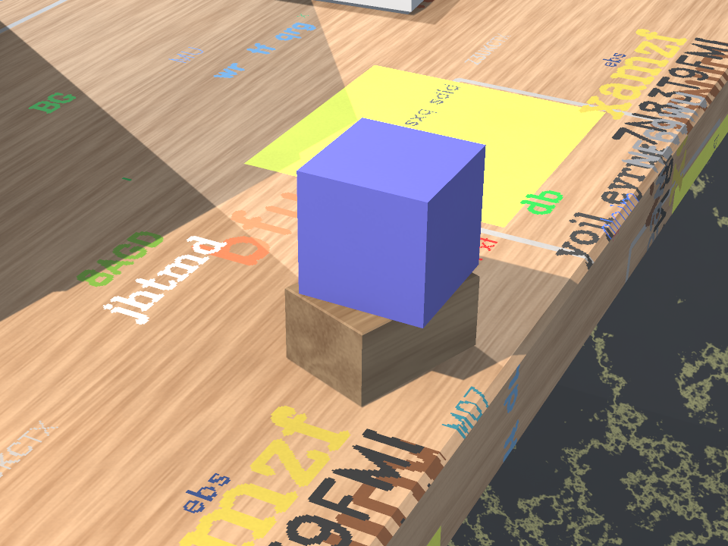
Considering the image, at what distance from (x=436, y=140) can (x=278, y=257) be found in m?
0.074

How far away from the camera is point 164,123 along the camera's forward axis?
45.1cm

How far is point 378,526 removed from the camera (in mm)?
285

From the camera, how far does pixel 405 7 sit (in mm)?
536

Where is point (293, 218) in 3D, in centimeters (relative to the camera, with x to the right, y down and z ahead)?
(-2.0, -1.6, 39.8)

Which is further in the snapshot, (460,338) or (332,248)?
(460,338)

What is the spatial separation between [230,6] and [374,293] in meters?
0.261

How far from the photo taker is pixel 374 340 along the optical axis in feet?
1.029

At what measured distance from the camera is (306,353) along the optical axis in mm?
329

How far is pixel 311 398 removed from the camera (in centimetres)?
32.3

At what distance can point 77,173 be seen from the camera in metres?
0.420

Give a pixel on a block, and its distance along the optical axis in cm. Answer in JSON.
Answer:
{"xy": [390, 220], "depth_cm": 30.2}

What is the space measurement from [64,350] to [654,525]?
23.92 inches

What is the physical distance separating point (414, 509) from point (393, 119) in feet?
0.624

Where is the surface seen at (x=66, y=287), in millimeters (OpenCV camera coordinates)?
(-78, 4, 364)

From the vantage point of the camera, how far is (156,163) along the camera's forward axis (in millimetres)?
427

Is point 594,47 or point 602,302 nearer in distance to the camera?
point 602,302

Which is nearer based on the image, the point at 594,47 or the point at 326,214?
the point at 326,214
